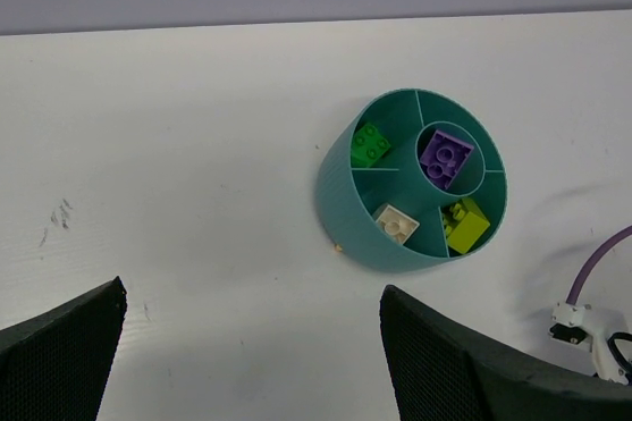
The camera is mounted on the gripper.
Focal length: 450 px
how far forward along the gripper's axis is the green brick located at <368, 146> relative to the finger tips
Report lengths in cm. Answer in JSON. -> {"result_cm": 23.8}
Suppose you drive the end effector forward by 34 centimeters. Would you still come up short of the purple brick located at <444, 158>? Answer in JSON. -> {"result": false}
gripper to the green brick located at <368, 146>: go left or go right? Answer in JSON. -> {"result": "right"}
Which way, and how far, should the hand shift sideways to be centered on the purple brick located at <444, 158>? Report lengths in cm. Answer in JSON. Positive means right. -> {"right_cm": 14.3}
